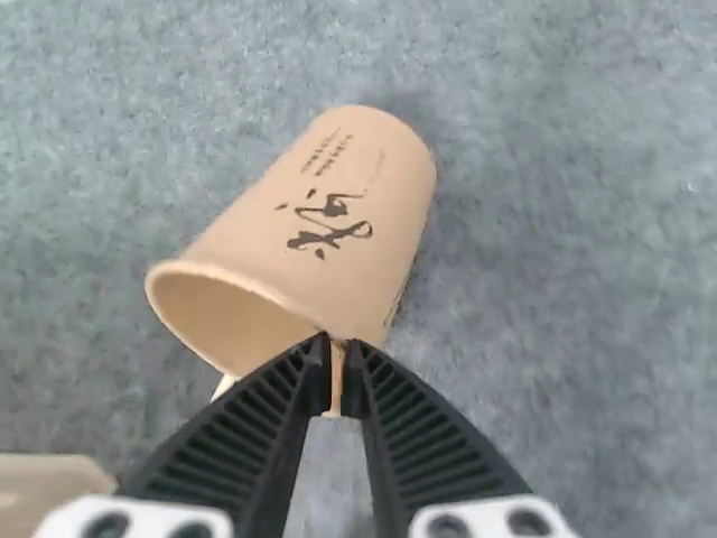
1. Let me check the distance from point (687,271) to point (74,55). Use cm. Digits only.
29.7
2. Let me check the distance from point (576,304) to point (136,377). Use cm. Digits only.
18.6
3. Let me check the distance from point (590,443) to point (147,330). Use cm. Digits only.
18.8
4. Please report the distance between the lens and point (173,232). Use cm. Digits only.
22.7
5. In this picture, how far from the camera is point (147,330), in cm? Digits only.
22.0
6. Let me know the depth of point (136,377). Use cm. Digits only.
21.7
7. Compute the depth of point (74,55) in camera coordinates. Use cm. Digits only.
25.0
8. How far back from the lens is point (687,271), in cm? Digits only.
20.3
